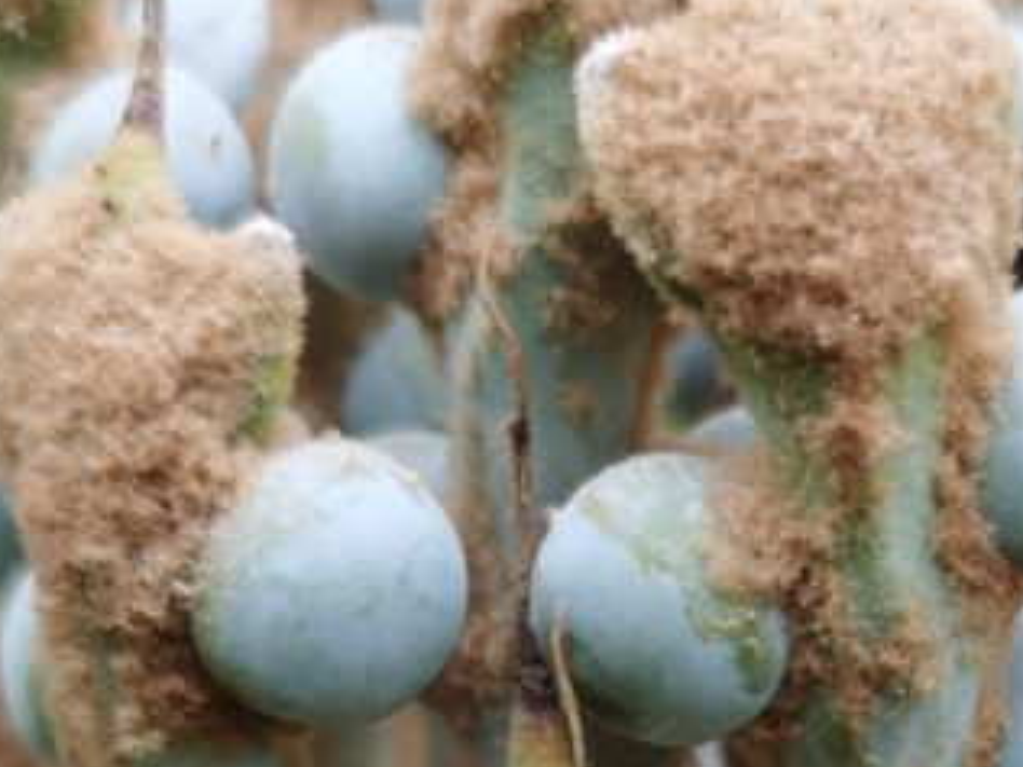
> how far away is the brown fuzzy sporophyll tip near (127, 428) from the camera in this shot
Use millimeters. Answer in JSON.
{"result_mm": 513}
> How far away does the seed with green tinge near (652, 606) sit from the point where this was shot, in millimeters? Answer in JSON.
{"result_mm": 508}
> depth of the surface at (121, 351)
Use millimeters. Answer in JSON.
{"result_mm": 512}
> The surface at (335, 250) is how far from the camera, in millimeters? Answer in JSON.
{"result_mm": 547}
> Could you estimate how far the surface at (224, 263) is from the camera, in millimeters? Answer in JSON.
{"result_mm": 515}
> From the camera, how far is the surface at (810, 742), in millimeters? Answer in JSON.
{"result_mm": 536}
